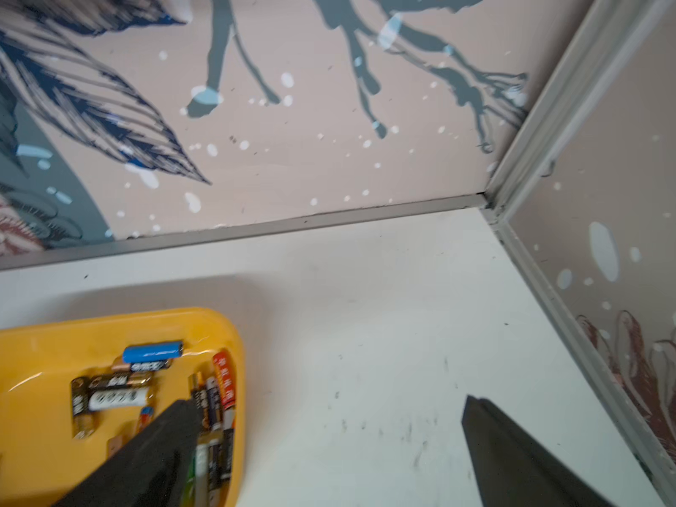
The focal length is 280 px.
To grasp the blue battery located at (152, 351), the jaws have to slide left.
